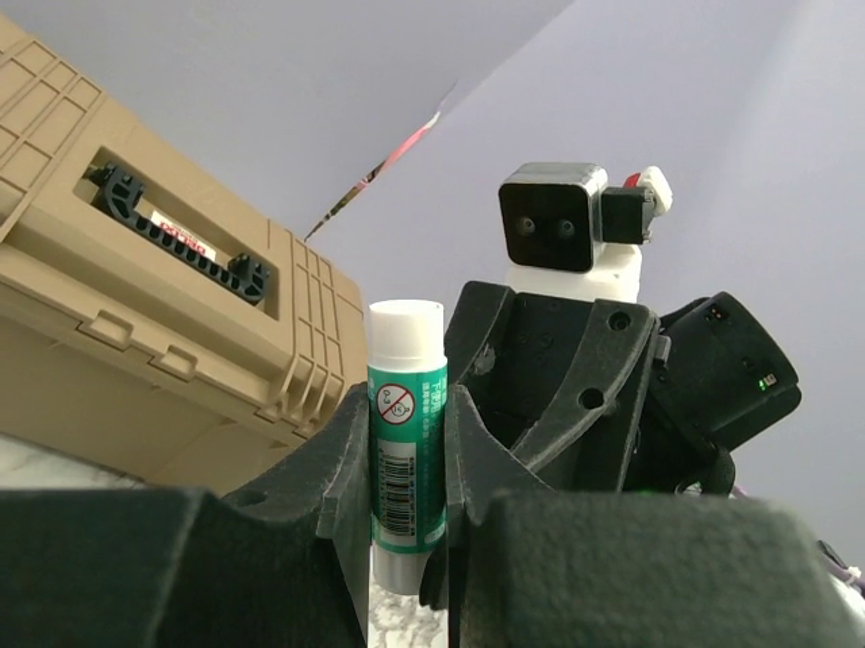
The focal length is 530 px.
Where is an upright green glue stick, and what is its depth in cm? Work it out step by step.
Location: (406, 432)
Edges: (407, 300), (407, 594)
Apparent size = 594 − 300 = 294 px
Physical size ≈ 7.4 cm
Depth = focal length × physical size ÷ apparent size = 530 × 7.4 ÷ 294 = 13.3 cm
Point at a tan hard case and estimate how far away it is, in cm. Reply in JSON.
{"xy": [135, 297], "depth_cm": 35.3}
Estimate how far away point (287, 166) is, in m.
0.83
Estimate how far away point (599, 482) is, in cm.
18.6
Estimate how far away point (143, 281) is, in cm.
35.0
